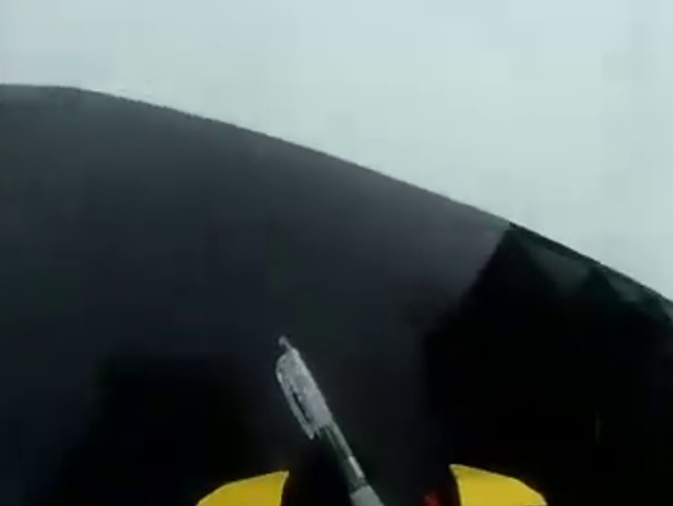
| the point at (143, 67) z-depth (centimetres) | 40 |
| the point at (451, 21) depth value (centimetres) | 38 |
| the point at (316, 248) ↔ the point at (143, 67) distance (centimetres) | 32 |
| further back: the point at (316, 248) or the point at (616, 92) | point at (616, 92) |
